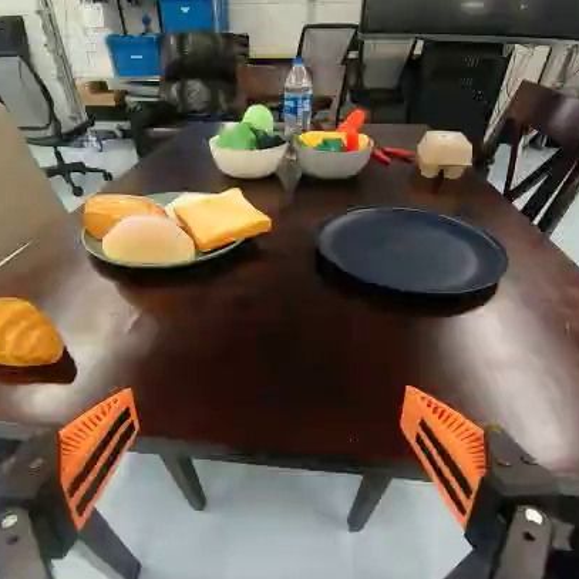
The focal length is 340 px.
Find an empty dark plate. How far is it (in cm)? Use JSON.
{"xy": [413, 251], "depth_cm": 48.5}
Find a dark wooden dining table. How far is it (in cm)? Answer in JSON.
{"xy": [229, 360], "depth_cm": 33.3}
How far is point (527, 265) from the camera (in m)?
0.462
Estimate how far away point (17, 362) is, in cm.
31.6
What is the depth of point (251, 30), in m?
3.149
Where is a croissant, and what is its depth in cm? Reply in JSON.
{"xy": [3, 333], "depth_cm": 31.1}
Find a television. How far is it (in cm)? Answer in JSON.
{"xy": [484, 3], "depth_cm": 241.1}
